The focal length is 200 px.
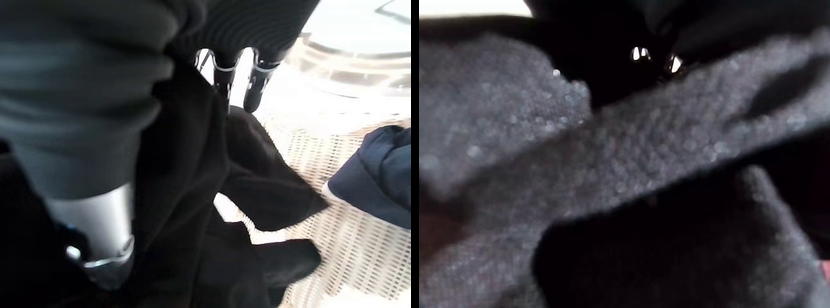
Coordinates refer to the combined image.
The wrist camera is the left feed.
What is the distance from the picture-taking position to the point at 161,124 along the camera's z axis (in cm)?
8.0

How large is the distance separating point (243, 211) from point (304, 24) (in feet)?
0.474

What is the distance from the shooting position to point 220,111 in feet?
0.319

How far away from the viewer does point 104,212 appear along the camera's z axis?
0.223 feet

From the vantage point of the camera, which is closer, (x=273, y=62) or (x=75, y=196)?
(x=75, y=196)

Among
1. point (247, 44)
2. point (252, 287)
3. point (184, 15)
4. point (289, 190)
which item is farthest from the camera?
point (289, 190)

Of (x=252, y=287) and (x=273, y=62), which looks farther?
(x=252, y=287)

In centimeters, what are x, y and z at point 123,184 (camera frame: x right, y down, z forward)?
(-2.4, 0.7, 6.9)

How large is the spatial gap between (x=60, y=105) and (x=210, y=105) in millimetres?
61

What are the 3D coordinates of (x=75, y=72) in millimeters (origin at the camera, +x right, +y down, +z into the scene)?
(-26, -20, 44)

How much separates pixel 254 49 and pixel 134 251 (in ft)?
0.316

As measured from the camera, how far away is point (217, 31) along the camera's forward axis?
0.070m

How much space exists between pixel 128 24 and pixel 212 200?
0.271ft

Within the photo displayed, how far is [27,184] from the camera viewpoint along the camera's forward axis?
8.3cm

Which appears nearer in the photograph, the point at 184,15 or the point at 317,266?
the point at 184,15

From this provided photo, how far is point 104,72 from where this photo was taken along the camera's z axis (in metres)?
0.046

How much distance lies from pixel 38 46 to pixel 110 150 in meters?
0.027

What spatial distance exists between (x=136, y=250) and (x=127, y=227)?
0.014m

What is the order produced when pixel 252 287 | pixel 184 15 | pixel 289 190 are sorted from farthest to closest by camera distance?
pixel 289 190, pixel 252 287, pixel 184 15

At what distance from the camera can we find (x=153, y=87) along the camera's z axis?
2.95 inches

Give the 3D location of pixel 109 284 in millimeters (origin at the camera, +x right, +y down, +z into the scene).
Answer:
(-36, 50, 84)

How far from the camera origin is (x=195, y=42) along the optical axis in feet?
0.246

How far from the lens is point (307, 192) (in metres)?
0.183
